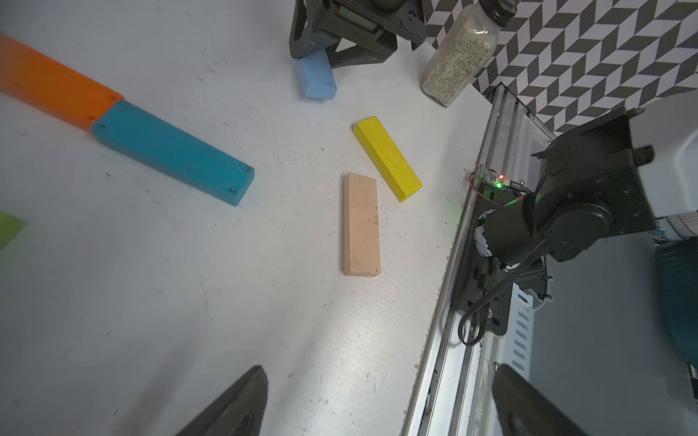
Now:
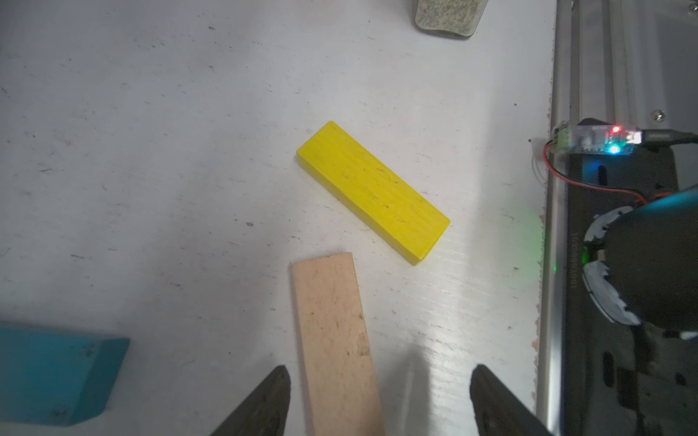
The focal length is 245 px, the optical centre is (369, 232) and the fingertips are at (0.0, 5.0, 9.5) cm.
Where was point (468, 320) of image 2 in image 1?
[420, 236]
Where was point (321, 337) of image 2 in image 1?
[357, 209]
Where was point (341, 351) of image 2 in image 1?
[365, 218]
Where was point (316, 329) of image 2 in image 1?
[355, 204]
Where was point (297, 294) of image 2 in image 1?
[349, 186]
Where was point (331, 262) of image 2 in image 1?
[366, 179]
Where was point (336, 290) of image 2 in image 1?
[367, 192]
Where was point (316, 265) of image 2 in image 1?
[359, 177]
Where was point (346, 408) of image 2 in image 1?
[365, 241]
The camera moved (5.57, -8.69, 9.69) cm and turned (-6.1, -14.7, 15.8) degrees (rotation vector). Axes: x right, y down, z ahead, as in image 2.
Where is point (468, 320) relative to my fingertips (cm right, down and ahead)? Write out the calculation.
In image 1: (420, 236)
Lens distortion: small
With the camera's turn undone = (420, 236) rotated by (6.1, 14.7, -15.8) degrees = (486, 184)
Shift in y = 184 - 320 = -136 px
Pixels from centre = 184 - 232 = -48 px
Depth = (focal length · move down - pixels from centre · move ahead) / shift = (245 · (-8.69) - (-48) · 9.69) / (-136) = (-2129.05 - (-465.12)) / (-136) = -1663.93 / (-136) = 12.2 cm
Right of the camera ≈ 4.9 cm
Down from the camera ≈ 4.1 cm
Offset = (right, down, depth) - fingertips = (4.9, 4.1, 12.2) - (0.0, 5.0, 9.5) = (4.9, -0.9, 2.7) cm
Would the fingertips close on that exact spot? no
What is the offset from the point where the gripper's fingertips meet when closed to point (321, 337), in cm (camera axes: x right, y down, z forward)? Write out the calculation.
In image 1: (357, 209)
Lens distortion: small
With the camera's turn undone = (357, 209) rotated by (6.1, 14.7, -15.8) degrees = (410, 177)
Shift in y = 177 - 337 = -160 px
Pixels from centre = 177 - 232 = -55 px
Depth = (focal length · move down - pixels from centre · move ahead) / shift = (245 · (-8.69) - (-55) · 9.69) / (-160) = (-2129.05 - (-532.95)) / (-160) = -1596.1 / (-160) = 10.0 cm
Right of the camera ≈ -2.0 cm
Down from the camera ≈ 4.0 cm
Offset = (right, down, depth) - fingertips = (-2.0, 4.0, 10.0) - (0.0, 5.0, 9.5) = (-2.0, -1.0, 0.5) cm
Would the fingertips close on that exact spot? maybe
